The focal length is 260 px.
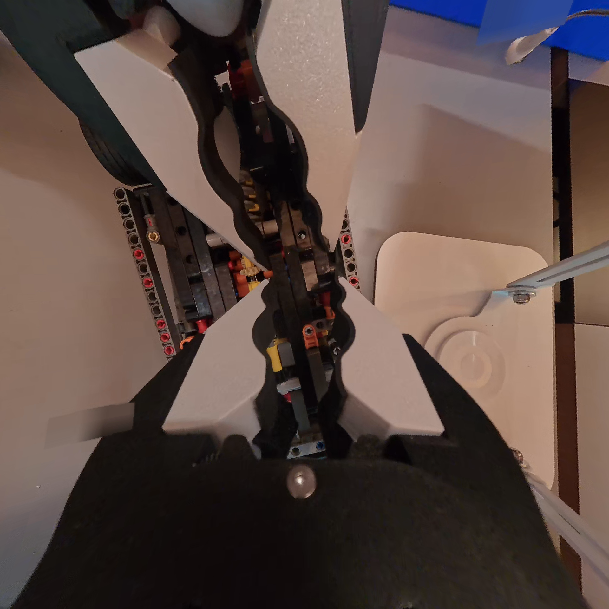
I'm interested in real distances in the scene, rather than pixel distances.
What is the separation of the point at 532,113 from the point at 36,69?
0.379m

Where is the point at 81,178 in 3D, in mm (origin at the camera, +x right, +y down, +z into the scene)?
(-179, -101, 205)

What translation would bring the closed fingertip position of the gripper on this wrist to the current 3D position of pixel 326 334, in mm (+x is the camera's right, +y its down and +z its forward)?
(13, 34, 7)

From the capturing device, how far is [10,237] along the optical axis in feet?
0.641

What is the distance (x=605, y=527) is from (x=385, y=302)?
279 mm

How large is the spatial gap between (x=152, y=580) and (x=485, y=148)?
1.139ft

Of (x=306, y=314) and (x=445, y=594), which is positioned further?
(x=306, y=314)

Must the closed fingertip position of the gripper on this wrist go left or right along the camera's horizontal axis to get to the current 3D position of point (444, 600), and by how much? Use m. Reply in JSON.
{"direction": "right", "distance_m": 0.020}

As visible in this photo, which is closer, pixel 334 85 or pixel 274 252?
pixel 334 85

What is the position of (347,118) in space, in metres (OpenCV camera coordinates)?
(0.014, -0.061, 0.084)

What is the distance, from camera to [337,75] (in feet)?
0.245

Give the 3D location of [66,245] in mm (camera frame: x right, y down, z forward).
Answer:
(-186, -46, 199)

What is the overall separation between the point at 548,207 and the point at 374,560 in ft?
1.106

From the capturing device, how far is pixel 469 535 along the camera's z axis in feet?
0.141

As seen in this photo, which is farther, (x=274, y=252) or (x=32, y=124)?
(x=32, y=124)

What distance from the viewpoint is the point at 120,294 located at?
201 millimetres

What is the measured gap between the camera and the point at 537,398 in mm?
225

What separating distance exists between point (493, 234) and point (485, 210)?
0.96 inches

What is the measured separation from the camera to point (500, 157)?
0.816 ft

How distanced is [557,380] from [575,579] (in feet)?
0.545

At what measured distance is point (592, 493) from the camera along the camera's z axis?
8.94 inches

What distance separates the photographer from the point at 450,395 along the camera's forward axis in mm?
71

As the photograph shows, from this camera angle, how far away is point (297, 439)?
0.158 m

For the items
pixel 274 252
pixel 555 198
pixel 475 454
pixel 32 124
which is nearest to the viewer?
pixel 475 454

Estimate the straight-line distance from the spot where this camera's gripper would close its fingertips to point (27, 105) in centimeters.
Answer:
27.1

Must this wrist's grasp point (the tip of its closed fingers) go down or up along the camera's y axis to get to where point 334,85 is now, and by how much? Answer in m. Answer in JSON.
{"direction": "up", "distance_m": 0.051}

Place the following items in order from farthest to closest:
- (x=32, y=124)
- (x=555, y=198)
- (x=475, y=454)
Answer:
(x=555, y=198), (x=32, y=124), (x=475, y=454)
